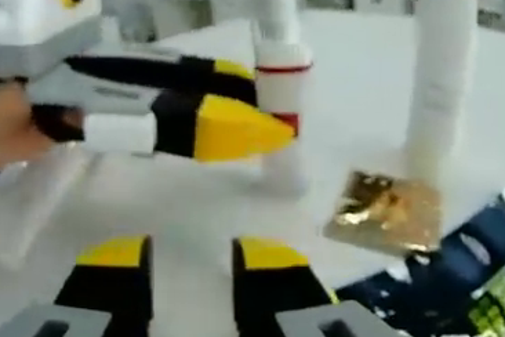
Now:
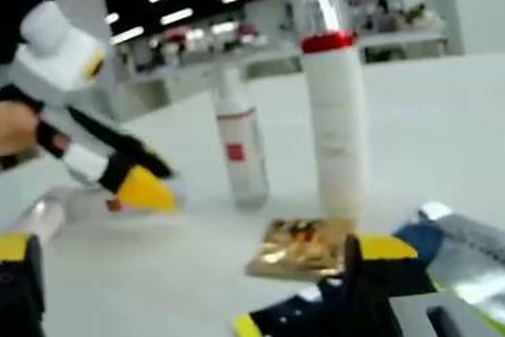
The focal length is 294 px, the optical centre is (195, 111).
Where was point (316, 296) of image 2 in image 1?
[404, 275]
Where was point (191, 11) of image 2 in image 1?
out of view
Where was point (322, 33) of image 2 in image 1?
out of view
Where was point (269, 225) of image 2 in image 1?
[350, 177]
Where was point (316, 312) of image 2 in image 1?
[403, 296]
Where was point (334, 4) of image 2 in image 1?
out of view
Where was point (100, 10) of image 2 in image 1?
out of view
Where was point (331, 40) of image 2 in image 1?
out of view
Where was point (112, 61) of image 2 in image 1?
out of view
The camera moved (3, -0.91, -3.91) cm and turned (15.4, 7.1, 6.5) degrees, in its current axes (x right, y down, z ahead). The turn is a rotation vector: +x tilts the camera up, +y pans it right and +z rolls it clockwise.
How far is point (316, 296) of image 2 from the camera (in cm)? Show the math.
In image 1: (404, 275)
Lens distortion: too large to triangulate
Depth ~ 12.2 cm
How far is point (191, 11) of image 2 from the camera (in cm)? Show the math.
In image 1: out of view, so can't triangulate
Depth ~ 495.4 cm
